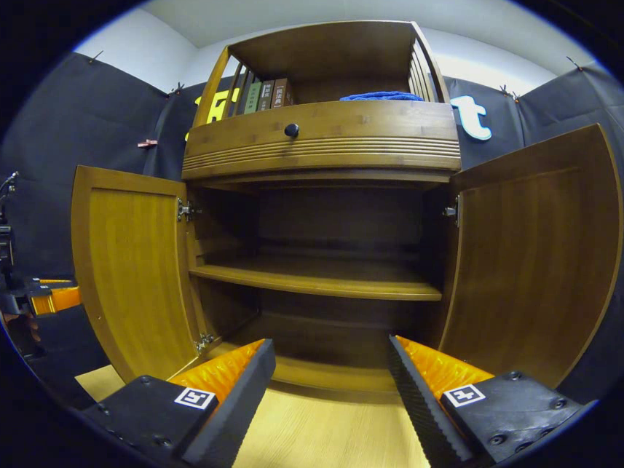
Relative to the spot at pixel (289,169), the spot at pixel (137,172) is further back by 419 mm.
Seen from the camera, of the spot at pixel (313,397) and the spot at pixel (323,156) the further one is the spot at pixel (313,397).
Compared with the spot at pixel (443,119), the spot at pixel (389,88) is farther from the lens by 384 mm.
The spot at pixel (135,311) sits 316 mm from the camera.
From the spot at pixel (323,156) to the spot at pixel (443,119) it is 230 mm.
